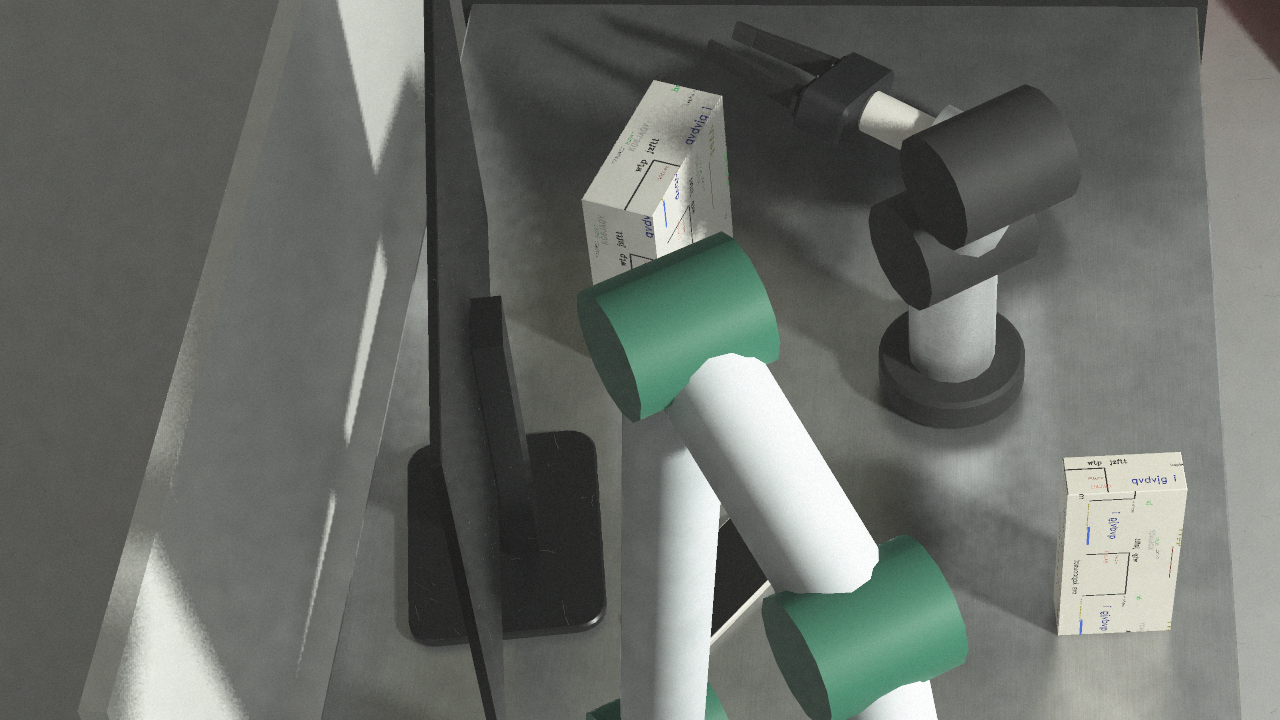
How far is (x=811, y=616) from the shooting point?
1406 mm

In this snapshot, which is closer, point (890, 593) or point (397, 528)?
point (890, 593)

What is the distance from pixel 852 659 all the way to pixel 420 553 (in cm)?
92.7

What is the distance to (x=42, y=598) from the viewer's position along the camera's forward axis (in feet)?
10.091

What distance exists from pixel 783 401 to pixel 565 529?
0.868 m

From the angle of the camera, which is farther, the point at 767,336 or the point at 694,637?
the point at 694,637

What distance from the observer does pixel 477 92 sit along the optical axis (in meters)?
2.679

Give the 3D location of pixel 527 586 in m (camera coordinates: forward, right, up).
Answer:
(2.244, -0.096, -0.194)

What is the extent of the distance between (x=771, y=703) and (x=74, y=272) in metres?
1.580

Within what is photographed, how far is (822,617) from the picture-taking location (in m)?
1.405

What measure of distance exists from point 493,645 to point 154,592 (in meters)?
0.289

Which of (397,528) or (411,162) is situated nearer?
(397,528)

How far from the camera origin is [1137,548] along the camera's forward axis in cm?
208.9

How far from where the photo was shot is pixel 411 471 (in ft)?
7.675

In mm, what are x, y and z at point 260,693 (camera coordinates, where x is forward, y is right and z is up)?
(2124, -308, -271)

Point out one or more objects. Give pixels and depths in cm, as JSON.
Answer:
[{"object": "box", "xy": [1118, 542], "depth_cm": 208.3}]

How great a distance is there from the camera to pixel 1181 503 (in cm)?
204.6

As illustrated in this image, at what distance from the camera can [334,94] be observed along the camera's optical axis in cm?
232.7
